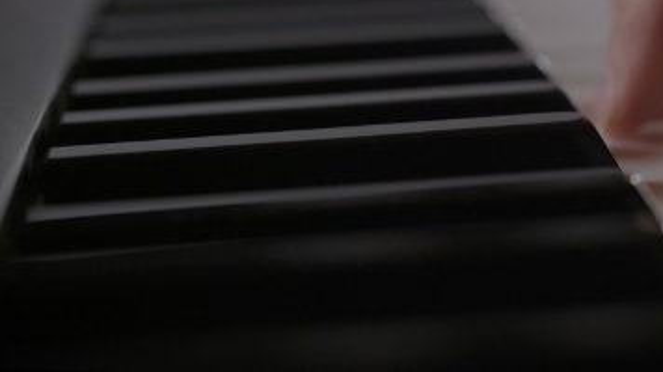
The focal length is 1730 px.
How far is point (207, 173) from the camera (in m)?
0.253
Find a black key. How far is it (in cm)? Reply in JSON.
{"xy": [328, 212], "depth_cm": 24.0}
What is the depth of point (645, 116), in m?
0.289
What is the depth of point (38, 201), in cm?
24.2
